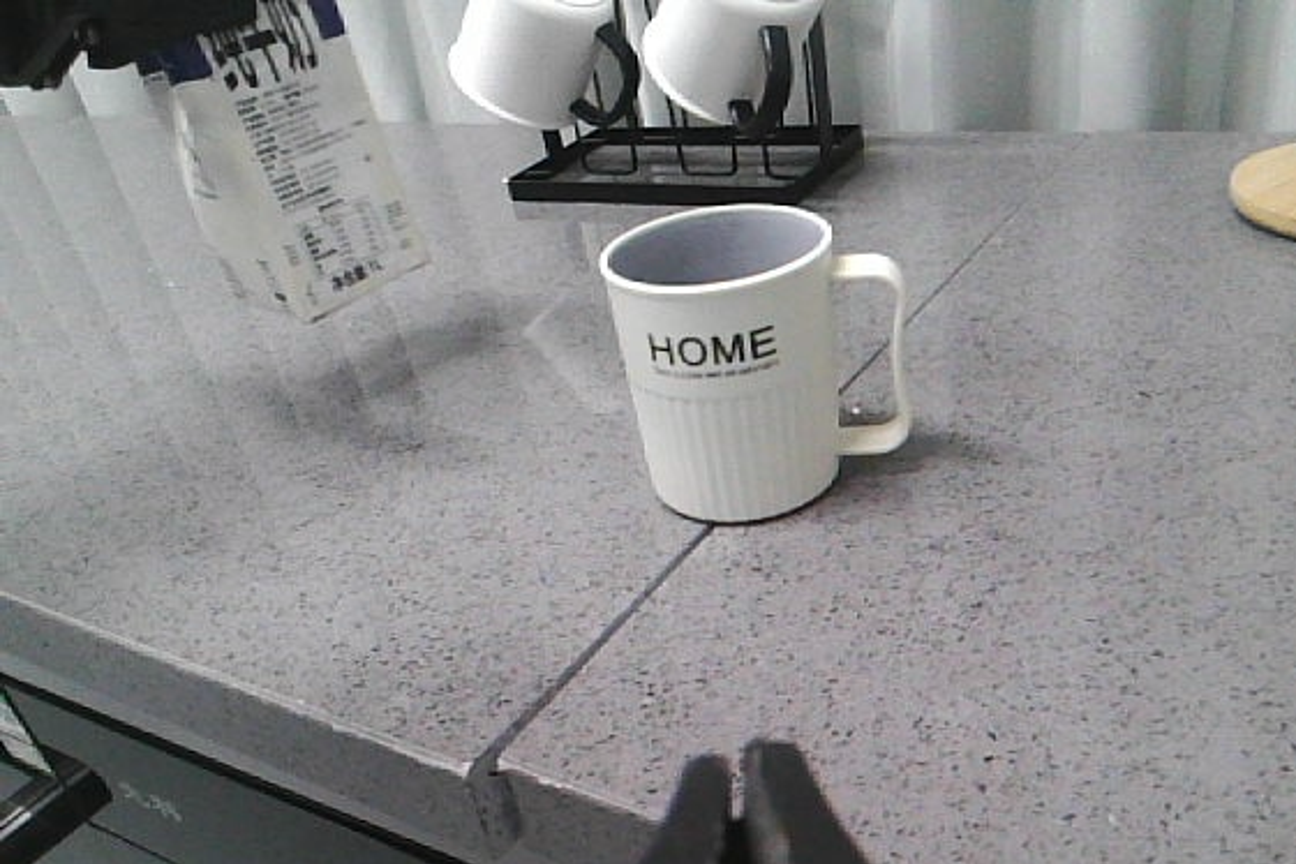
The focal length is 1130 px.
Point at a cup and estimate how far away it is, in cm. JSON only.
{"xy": [721, 289], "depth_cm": 36.4}
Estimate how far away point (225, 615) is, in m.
0.426
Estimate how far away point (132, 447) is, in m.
0.562
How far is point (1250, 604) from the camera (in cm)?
35.1
